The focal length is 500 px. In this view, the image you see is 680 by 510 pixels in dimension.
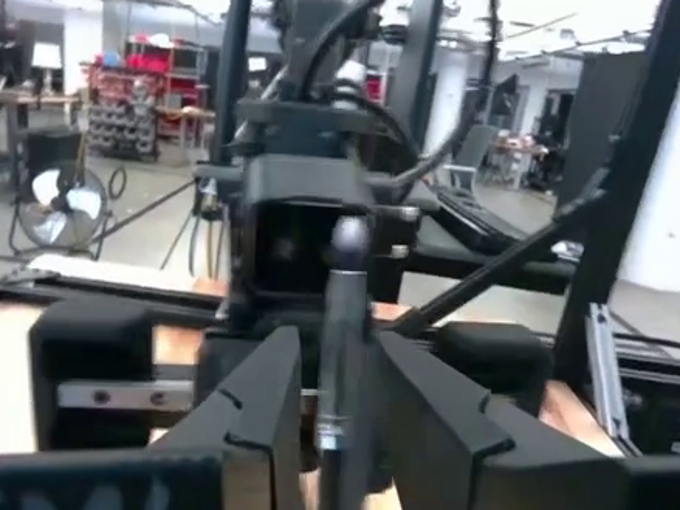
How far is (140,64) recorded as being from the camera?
463.2 centimetres

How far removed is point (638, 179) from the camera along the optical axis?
22.25 inches

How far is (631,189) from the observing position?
0.569 m

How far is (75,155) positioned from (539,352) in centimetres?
391.4

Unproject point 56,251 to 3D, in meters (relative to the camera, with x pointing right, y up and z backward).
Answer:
(-1.747, 0.020, -2.941)

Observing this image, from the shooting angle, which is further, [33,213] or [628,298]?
[628,298]

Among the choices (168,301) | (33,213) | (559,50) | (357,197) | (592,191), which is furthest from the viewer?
(559,50)

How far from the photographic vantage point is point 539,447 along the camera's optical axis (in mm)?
62

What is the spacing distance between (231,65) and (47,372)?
2.809 feet

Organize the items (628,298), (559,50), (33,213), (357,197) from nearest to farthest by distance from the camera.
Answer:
(357,197) → (33,213) → (628,298) → (559,50)

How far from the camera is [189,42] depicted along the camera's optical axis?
4677mm

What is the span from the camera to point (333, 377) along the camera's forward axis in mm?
152

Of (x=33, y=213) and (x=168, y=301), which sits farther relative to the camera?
(x=33, y=213)

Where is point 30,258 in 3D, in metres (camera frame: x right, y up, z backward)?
(-1.857, -0.017, -2.844)

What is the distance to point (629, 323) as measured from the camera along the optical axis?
3.030 metres

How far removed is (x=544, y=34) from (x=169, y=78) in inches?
133.26

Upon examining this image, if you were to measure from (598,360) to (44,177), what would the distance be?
3.262m

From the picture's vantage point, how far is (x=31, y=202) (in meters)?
3.082

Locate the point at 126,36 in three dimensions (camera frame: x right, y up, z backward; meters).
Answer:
(-2.001, 2.044, -4.543)

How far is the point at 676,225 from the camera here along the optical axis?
3698mm

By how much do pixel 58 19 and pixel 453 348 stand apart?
526.0cm

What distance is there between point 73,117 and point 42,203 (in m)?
1.818

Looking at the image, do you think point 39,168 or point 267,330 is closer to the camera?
point 267,330
